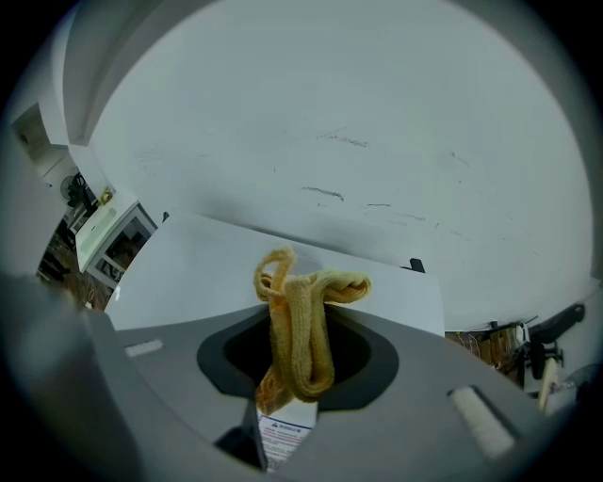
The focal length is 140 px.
Question: Which one is more distant from the lens: the surface at (382, 155) or the surface at (305, 163)? Tell me briefly.
Answer: the surface at (305, 163)

Question: Find the depth of the surface at (189, 313). Tell me briefly.
Answer: Close to 11.7 cm.

Question: Based on this photo, what's the distance between the surface at (372, 235) and the surface at (180, 259)? Tell me briefly.
Answer: 35.4 cm or so.

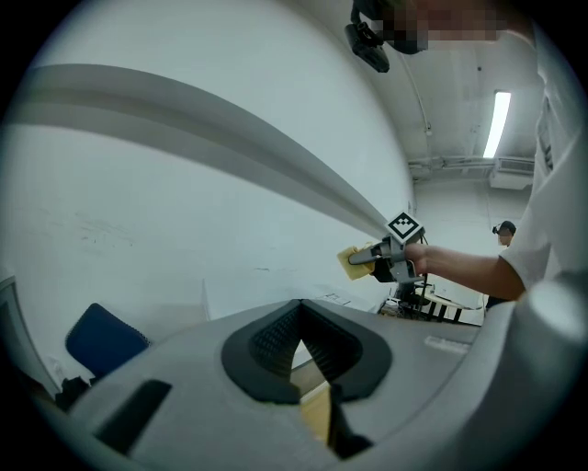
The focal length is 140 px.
Question: Which one is more distant from the lens: the surface at (351, 235) or the surface at (257, 186)? Tell me briefly.
Answer: the surface at (351, 235)

Question: Find the depth of the surface at (415, 199). Tell me briefly.
Answer: Close to 279.2 cm.

Question: Based on this photo, what's the distance between the surface at (341, 147) and the surface at (285, 134)? Tell me briefly.
Answer: 36.8 cm or so.

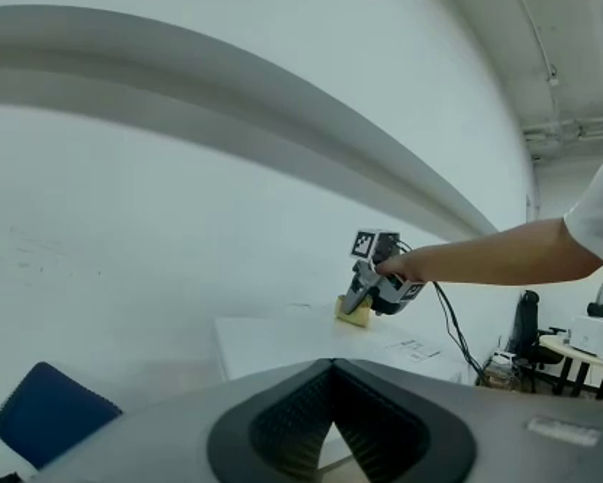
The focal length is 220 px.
Question: Which one is more distant from the lens: the surface at (505, 144) or the surface at (351, 261)? Tell me briefly.
Answer: the surface at (505, 144)

Question: Find the depth of the surface at (231, 279). Tell me briefly.
Answer: Close to 51.7 cm.

Question: Based on this photo, what's the distance between the surface at (351, 261) and the surface at (454, 302)? Tell me briefly.
Answer: 90.1 cm or so.

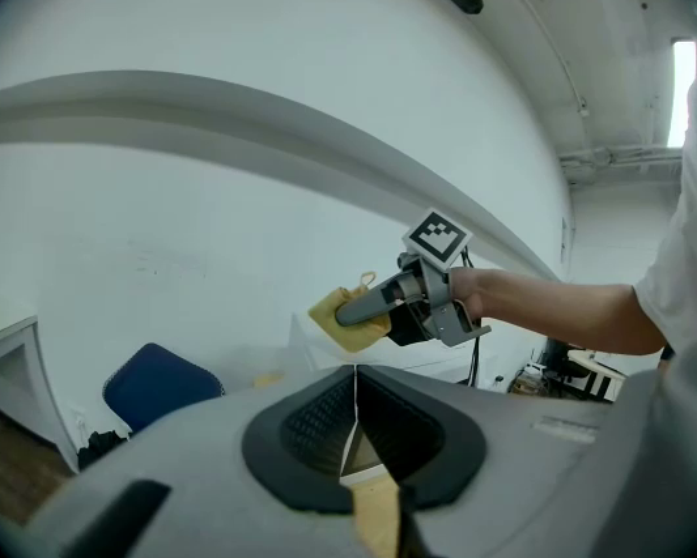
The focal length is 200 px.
Question: Which one is more distant from the lens: the surface at (489, 289) or the surface at (232, 111)? Tell me briefly.
Answer: the surface at (232, 111)

Question: Find the depth of the surface at (368, 305). Tell me briefly.
Answer: Close to 23.6 cm.

Question: Based on this photo, what's the distance between the surface at (287, 319) and the surface at (232, 111)? Tell me briefly.
Answer: 65.0 cm or so.

